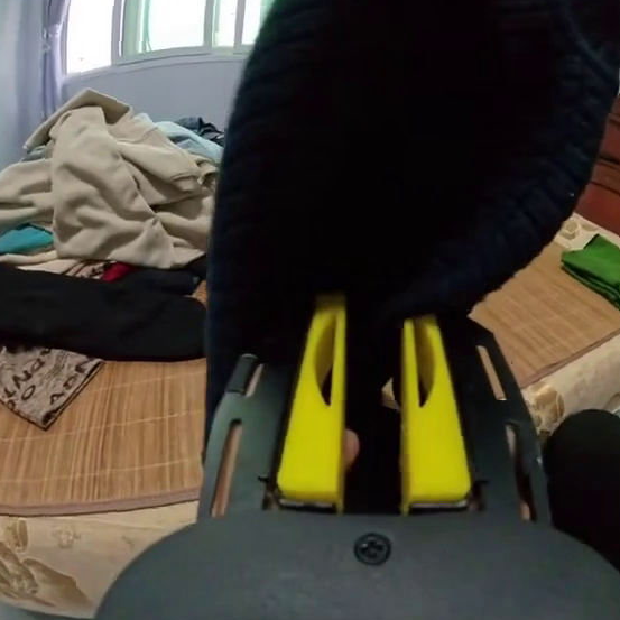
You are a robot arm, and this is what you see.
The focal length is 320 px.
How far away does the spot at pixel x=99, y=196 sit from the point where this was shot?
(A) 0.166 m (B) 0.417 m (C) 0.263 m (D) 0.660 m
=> D
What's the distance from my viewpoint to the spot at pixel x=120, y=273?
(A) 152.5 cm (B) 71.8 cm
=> B
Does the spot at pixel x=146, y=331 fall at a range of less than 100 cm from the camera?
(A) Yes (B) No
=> A
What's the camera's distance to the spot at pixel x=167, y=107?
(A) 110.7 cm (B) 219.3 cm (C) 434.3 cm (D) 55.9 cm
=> B
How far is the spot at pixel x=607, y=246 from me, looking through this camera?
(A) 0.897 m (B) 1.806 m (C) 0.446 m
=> A
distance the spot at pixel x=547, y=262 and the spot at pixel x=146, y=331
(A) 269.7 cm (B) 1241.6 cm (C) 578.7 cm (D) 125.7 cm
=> D
